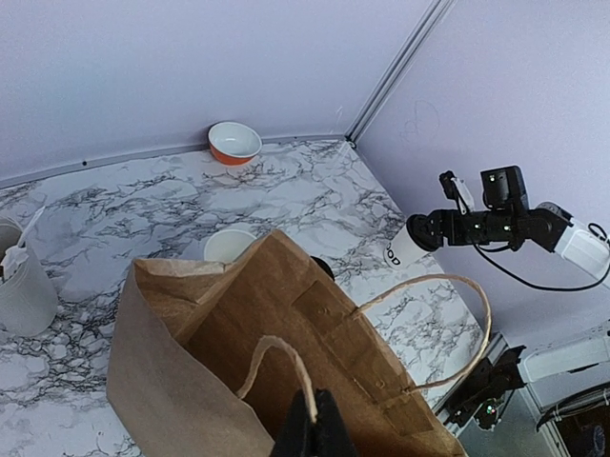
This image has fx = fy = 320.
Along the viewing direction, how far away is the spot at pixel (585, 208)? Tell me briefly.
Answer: I'd estimate 20.3 inches.
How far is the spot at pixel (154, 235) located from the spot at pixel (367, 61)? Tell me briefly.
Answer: Approximately 25.6 inches.
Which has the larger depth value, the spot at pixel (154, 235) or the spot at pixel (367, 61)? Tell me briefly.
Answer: Farther: the spot at pixel (367, 61)
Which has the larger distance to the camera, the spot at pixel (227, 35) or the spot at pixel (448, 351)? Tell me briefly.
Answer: The spot at pixel (448, 351) lies farther out.
